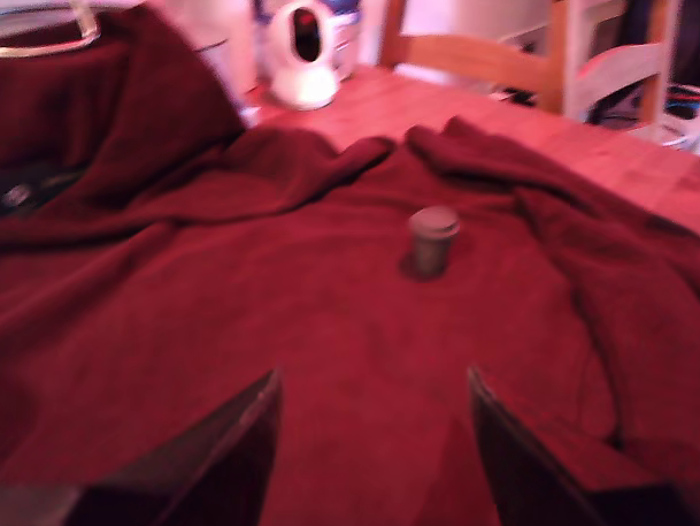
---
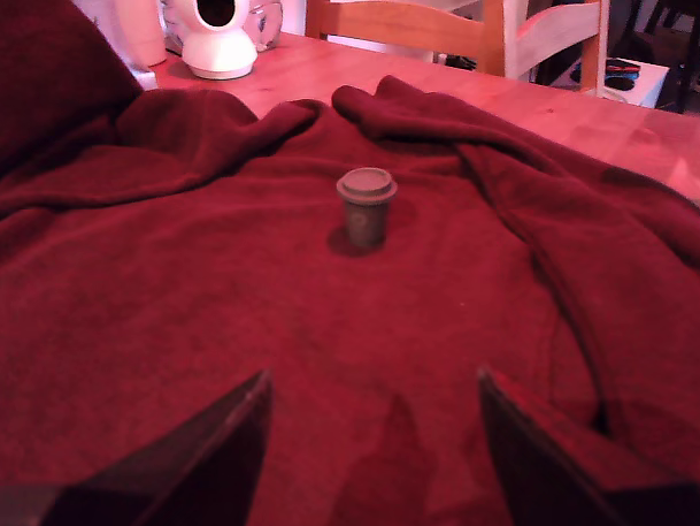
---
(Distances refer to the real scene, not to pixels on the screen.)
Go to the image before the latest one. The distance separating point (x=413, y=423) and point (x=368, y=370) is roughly 43 mm.
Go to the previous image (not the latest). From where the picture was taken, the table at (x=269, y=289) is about 366 mm away.
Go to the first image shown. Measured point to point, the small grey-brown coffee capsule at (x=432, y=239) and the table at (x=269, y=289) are 119 mm apart.
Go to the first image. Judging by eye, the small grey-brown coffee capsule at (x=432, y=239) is 361 mm from the camera.
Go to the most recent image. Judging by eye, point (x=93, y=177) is 375 mm from the camera.
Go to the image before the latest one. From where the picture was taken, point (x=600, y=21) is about 1081 mm away.
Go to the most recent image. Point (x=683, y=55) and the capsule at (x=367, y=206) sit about 2738 mm from each other.
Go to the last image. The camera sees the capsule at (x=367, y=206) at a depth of 303 mm.
